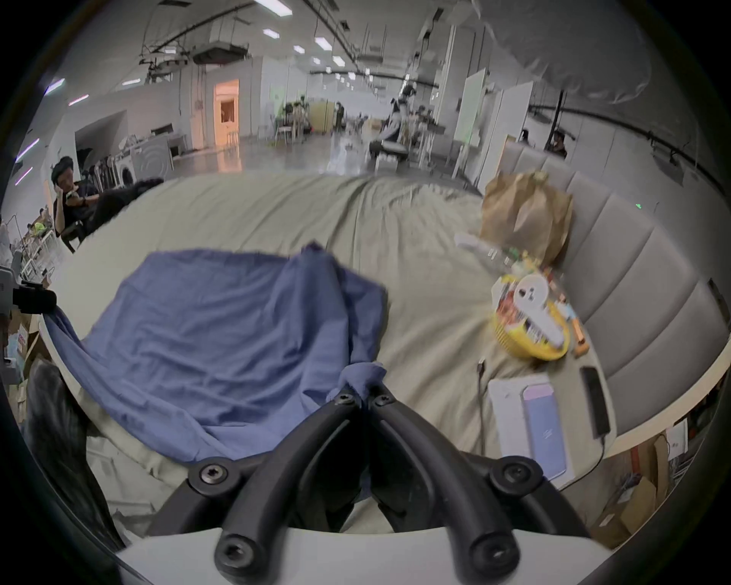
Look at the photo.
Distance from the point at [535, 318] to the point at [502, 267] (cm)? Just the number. 25.0
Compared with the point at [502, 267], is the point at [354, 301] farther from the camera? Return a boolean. False
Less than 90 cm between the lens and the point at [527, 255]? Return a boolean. True
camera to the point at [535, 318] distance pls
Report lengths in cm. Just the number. 29.5
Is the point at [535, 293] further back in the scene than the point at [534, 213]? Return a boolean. False
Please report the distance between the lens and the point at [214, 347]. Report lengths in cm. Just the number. 27.5
